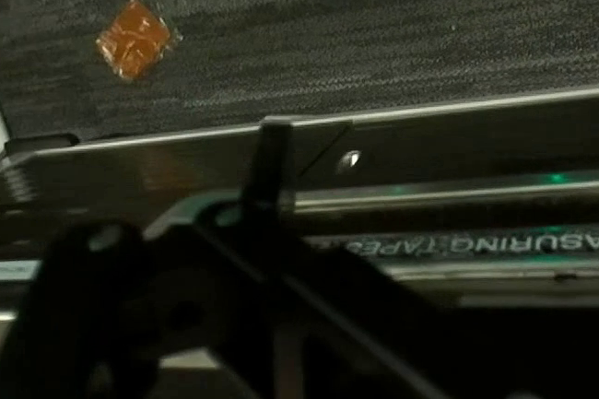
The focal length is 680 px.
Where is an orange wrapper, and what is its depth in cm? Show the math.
Position in the image: (134, 40)
Endpoints: (112, 22), (157, 63)
Apparent size = √((157 − 112)² + (63 − 22)²) = 61 px
Physical size ≈ 11.5 cm
Depth = focal length × physical size / apparent size = 680 × 11.5 / 61 = 128.2 cm
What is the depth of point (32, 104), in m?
1.409
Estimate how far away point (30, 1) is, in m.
1.322
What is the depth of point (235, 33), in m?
1.200
